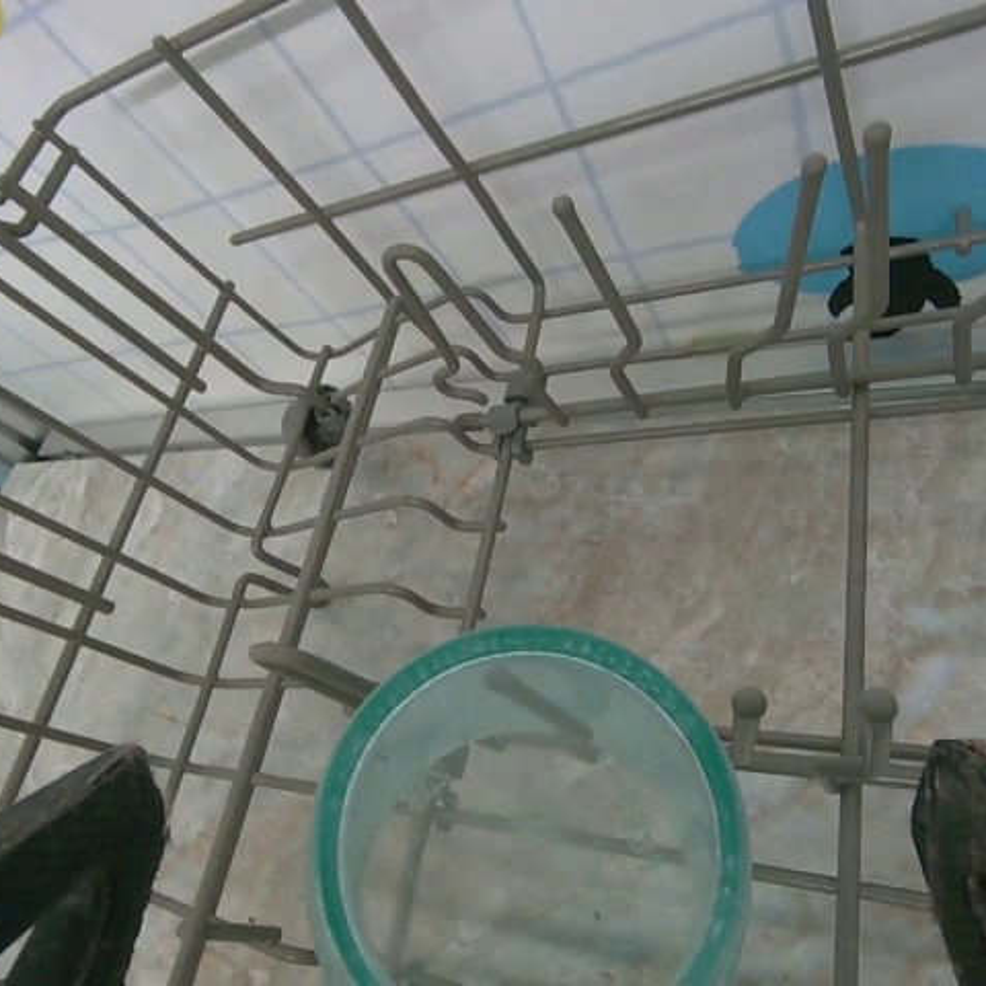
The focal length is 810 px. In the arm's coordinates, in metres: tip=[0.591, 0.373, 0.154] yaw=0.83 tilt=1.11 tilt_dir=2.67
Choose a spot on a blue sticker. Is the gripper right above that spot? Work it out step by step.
Blue sticker: pixel (937, 179)
Spot straight below the gripper: (801, 914)
Gap right in the picture ≈ 0.082 m
Gap up in the picture ≈ 0.180 m
Picture right, in the arm's axes = (cos(yaw), sin(yaw)) = (cos(0.83), sin(0.83)) = (0.675, 0.738)
Picture up, in the arm's axes = (-sin(yaw), cos(yaw)) = (-0.738, 0.675)
Move = gap right × picture right + gap up × picture up = 0.082 × (0.675, 0.738) + 0.180 × (-0.738, 0.675) = (-0.077, 0.182) m
New position = tip + move = (0.591, 0.373) + (-0.077, 0.182) = (0.514, 0.555) m
Distance to move = √((-0.077)² + 0.182²) = 0.198 m
Lined up (within 0.02 m)? 0.198 ≥ 0.02, so no
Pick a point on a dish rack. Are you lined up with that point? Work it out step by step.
Dish rack: pixel (861, 759)
Spot straight below the gripper: (801, 914)
Gap right in the picture ≈ 0.026 m
Gap up in the picture ≈ 0.024 m
Picture right, in the arm's axes = (cos(yaw), sin(yaw)) = (cos(0.83), sin(0.83)) = (0.675, 0.738)
Picture up, in the arm's axes = (-sin(yaw), cos(yaw)) = (-0.738, 0.675)
Move = gap right × picture right + gap up × picture up = 0.026 × (0.675, 0.738) + 0.024 × (-0.738, 0.675) = (0.000, 0.035) m
New position = tip + move = (0.591, 0.373) + (0.000, 0.035) = (0.591, 0.408) m
Distance to move = √(0.000² + 0.035²) = 0.035 m
Lined up (within 0.02 m)? 0.035 ≥ 0.02, so no
